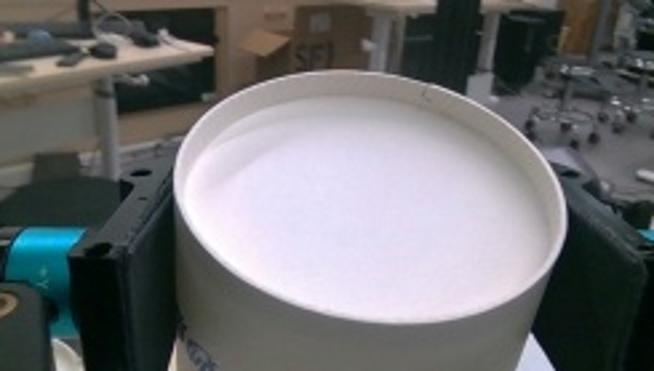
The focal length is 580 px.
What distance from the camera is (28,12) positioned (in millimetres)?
2044

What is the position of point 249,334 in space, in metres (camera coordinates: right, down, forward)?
(-0.010, 0.019, 0.073)

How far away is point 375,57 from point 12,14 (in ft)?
4.465

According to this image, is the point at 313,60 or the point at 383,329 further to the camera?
the point at 313,60

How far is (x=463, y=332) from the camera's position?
7.0 centimetres

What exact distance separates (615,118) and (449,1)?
101.37 inches

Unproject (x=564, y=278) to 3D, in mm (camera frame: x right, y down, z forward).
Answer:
(37, 14, 91)

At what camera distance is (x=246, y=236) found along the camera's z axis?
0.079m

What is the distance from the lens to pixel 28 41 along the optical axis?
1534 mm

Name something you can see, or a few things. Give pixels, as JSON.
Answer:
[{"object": "cup", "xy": [359, 313]}]

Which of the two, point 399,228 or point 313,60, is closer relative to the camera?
point 399,228

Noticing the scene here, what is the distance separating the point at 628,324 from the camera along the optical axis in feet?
0.253

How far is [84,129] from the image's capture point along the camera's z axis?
190.6 cm

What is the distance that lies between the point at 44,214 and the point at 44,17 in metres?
1.271

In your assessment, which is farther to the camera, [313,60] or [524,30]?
[524,30]

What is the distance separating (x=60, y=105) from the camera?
71.10 inches

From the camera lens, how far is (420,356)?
70 millimetres

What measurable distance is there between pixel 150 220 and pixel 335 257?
2.7 centimetres
